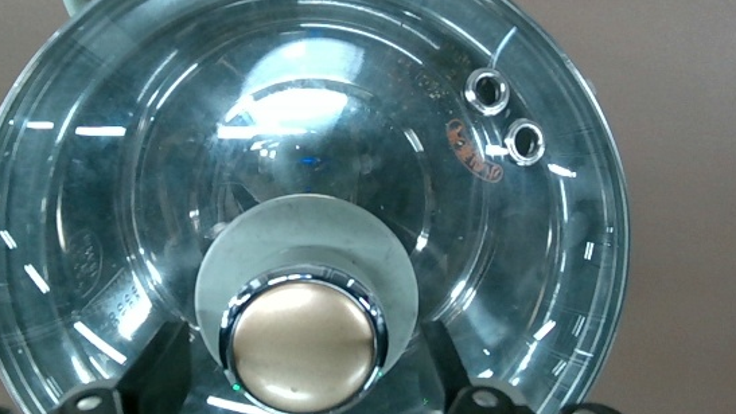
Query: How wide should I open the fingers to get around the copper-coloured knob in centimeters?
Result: 4.0 cm
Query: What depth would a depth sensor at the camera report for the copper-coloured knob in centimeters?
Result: 14.0 cm
